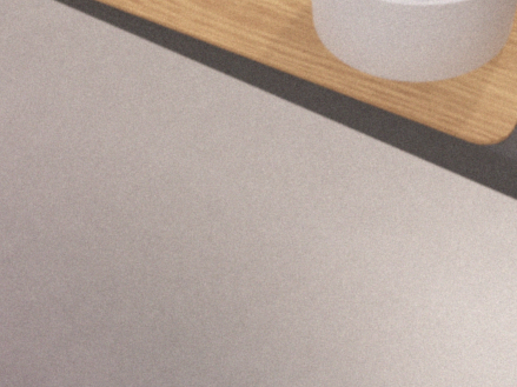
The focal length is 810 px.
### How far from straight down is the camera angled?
39°

